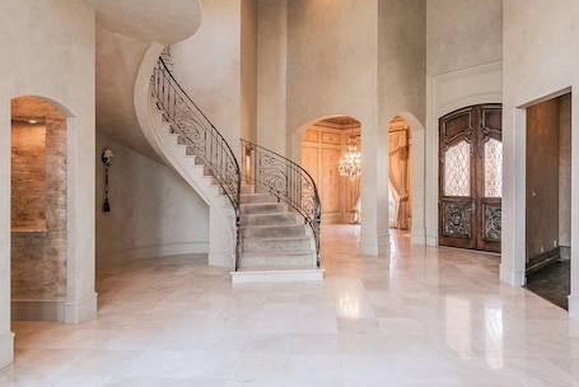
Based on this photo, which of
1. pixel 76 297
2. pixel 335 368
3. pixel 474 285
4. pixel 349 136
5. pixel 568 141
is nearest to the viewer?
pixel 335 368

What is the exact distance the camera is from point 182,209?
8078mm

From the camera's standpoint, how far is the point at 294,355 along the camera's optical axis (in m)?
3.35

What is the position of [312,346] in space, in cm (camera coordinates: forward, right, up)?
(353, 20, -135)

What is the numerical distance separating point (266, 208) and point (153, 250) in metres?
2.61

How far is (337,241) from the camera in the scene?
9.77 meters

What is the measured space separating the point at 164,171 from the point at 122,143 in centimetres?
106

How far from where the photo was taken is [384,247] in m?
7.94

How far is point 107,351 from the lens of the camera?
3388 mm

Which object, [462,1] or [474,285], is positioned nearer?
[474,285]

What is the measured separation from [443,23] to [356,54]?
2270 mm

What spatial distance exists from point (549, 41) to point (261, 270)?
15.6 feet

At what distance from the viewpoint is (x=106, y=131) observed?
6.72 meters

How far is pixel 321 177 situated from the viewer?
13589 millimetres

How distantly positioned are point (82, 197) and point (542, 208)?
733cm

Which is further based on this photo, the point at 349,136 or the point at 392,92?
the point at 349,136

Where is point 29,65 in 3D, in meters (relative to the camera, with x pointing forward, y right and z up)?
(3.22, -2.25, 1.11)

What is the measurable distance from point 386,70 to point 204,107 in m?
3.74

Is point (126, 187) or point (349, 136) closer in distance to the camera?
point (126, 187)

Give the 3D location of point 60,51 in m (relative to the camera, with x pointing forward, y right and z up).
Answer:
(3.59, -2.21, 1.37)

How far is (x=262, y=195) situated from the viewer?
7497 millimetres

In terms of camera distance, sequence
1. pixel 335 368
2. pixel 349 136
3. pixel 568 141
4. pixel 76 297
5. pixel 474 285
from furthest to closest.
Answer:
pixel 349 136 → pixel 568 141 → pixel 474 285 → pixel 76 297 → pixel 335 368

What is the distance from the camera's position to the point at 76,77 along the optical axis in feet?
12.7
